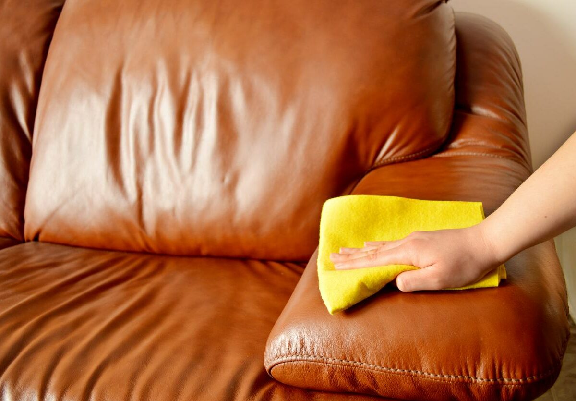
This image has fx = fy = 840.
how far away is the microfiber cloth located at (382, 227) from the camera in this shot
Measure in inches. Answer in a sentence.
The depth of the microfiber cloth located at (382, 227) is 34.0 in.
Estimate the distance that separates the microfiber cloth located at (382, 227) and the spot at (317, 330). Measure in inches. Answer in a sentence.
A straight line from the microfiber cloth located at (382, 227) to the spot at (317, 330) would be 5.9 in long.
What's the range from the camera to the spot at (301, 107) in inches? Answer in a sentence.
From the lens, the spot at (301, 107) is about 40.7 in away.
Give the depth of the spot at (317, 330) relative to the camera. Measure in inches. Answer in a sentence.
The estimated depth of the spot at (317, 330) from the camera is 30.3 in.
What depth does the camera see the spot at (417, 18) at in inches? Answer in a sentence.
The picture puts the spot at (417, 18) at a depth of 40.3 in.
Give me the depth of the spot at (479, 235). Measure in inches. Answer in a sentence.
The distance between the lens and the spot at (479, 235) is 30.3 in.
